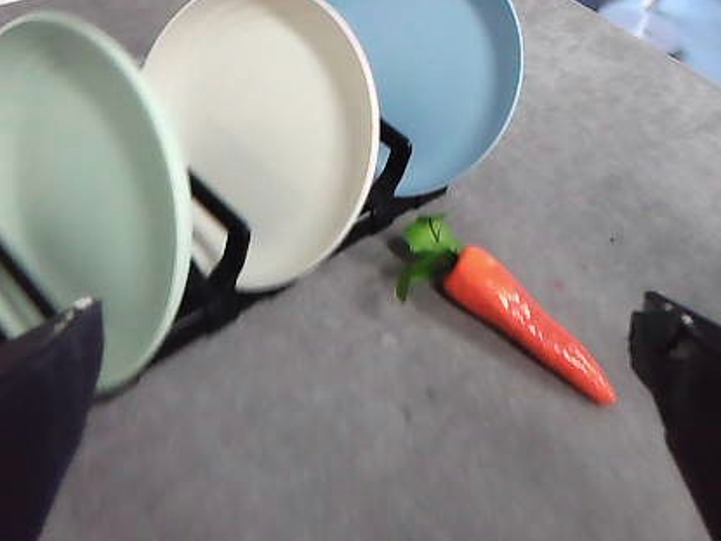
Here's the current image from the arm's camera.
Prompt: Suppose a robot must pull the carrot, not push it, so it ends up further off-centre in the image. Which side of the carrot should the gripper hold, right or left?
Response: right

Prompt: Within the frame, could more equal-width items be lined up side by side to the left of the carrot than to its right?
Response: yes

